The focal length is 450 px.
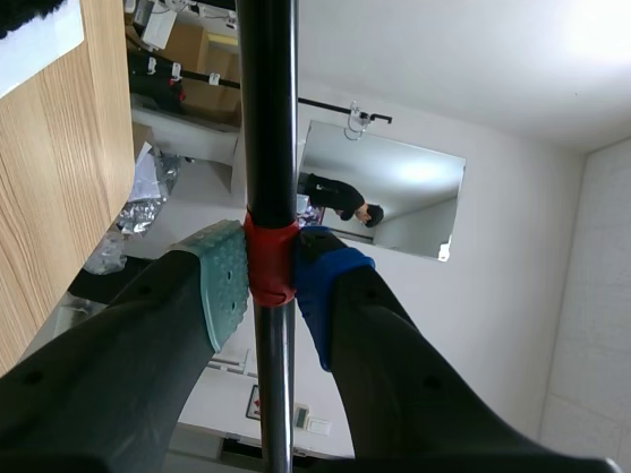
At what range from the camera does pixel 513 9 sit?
165.5cm

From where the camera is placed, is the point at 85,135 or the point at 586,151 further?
the point at 586,151

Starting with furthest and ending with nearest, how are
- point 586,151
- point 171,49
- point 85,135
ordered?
1. point 586,151
2. point 171,49
3. point 85,135

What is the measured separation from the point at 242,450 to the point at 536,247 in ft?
9.803

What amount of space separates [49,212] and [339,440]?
99.97 inches

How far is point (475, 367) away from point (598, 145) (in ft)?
4.942

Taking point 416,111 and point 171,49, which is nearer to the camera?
point 171,49

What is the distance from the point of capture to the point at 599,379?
2.268 metres

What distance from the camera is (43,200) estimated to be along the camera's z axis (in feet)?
1.261

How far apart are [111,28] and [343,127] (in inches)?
92.15

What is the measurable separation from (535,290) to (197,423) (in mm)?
2152

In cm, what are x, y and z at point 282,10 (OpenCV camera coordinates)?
(-0.7, -4.7, 9.0)

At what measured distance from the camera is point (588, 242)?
2.564m

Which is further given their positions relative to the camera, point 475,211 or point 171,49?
point 475,211

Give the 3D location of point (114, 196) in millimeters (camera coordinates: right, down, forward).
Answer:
(-246, -50, 538)

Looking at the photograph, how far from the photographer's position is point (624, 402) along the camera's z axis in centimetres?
209.5

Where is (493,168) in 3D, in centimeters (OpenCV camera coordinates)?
(109.1, -42.2, 270.6)

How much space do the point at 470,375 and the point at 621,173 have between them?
1.423 metres

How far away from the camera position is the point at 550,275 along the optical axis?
2.686 m

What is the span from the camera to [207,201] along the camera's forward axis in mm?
2522

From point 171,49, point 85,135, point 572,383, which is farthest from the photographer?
point 572,383

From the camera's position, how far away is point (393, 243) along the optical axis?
2.712 metres

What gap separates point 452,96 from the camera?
2.430 metres
